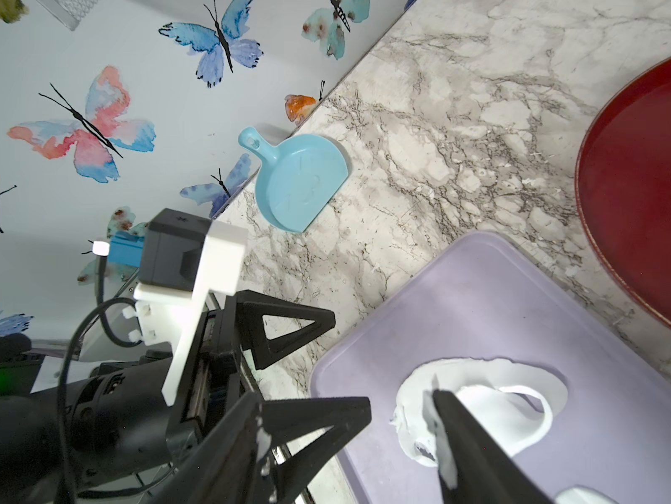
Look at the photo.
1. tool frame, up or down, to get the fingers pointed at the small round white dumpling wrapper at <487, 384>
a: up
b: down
b: down
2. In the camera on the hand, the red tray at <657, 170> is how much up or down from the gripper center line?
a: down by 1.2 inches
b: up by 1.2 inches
b: up by 1.2 inches
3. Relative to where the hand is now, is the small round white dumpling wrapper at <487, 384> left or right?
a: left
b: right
b: right
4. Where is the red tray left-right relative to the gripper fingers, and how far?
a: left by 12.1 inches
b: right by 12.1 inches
b: right by 12.1 inches
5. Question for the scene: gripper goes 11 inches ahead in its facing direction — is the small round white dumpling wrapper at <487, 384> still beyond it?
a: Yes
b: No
b: No
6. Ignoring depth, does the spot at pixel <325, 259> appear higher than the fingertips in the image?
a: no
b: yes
b: yes
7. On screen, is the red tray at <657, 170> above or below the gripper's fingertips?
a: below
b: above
b: above
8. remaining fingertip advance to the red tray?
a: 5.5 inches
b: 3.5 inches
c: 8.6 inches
c: 8.6 inches
